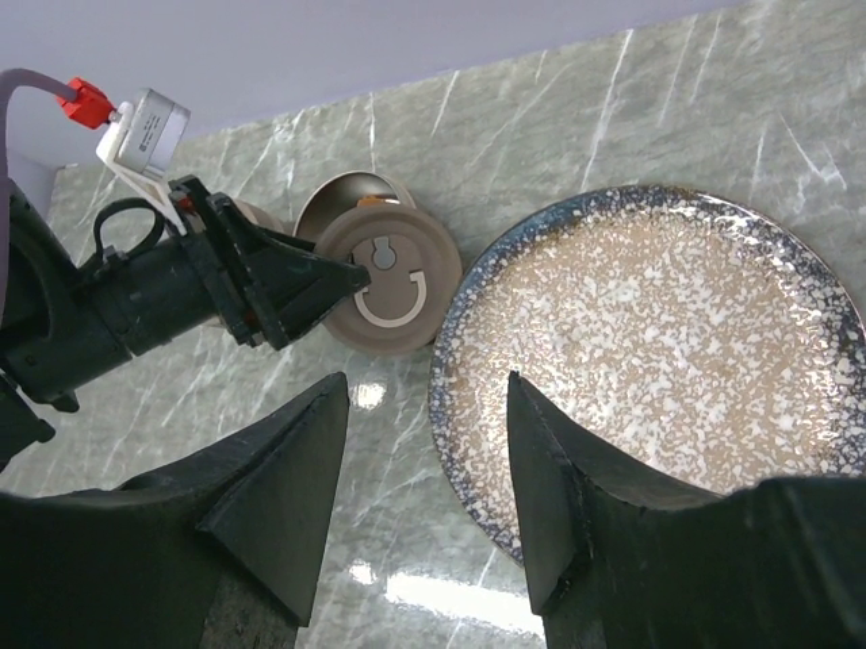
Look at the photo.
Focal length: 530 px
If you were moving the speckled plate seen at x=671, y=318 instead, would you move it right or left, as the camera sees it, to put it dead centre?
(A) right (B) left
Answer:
(B) left
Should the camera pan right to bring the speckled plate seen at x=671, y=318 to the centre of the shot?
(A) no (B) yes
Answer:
(B) yes
